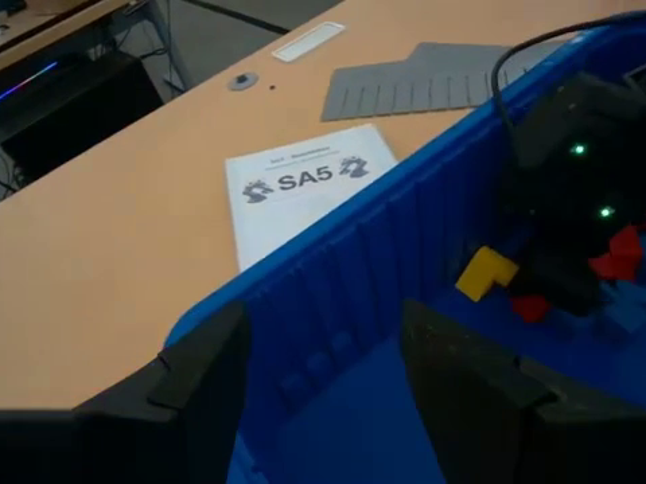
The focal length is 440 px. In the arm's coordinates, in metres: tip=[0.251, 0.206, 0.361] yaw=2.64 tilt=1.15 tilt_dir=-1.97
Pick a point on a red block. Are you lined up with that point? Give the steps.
Red block: at (530, 304)
Where the gripper would land if lowered straight down: below the picture
Gap right in the picture: about 0.175 m
Gap up in the picture: about 0.219 m
Picture right, in the arm's axes = (cos(yaw), sin(yaw)) = (cos(2.64), sin(2.64)) = (-0.877, 0.481)
Picture up, in the arm's axes = (-sin(yaw), cos(yaw)) = (-0.481, -0.877)
Move = gap right * picture right + gap up * picture up = 0.175 * (-0.877, 0.481) + 0.219 * (-0.481, -0.877) = (-0.259, -0.108) m
Goal = tip + move = (0.251, 0.206) + (-0.259, -0.108) = (-0.008, 0.098) m
Distance to move = sqrt((-0.259)^2 + (-0.108)^2) = 0.281 m
Lined up (within 0.02 m)? 0.281 >= 0.02, so no
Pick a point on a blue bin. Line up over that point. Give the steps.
Blue bin: at (330, 429)
Where the gripper would land if lowered straight down: below the picture
Gap right in the picture: about -0.052 m
Gap up in the picture: about 0.115 m
Picture right, in the arm's axes = (cos(yaw), sin(yaw)) = (cos(2.64), sin(2.64)) = (-0.877, 0.481)
Picture up, in the arm's axes = (-sin(yaw), cos(yaw)) = (-0.481, -0.877)
Move = gap right * picture right + gap up * picture up = -0.052 * (-0.877, 0.481) + 0.115 * (-0.481, -0.877) = (-0.010, -0.126) m
Goal = tip + move = (0.251, 0.206) + (-0.010, -0.126) = (0.241, 0.080) m
Distance to move = sqrt((-0.010)^2 + (-0.126)^2) = 0.126 m
Lined up before the move (within 0.02 m)? 0.126 >= 0.02, so no
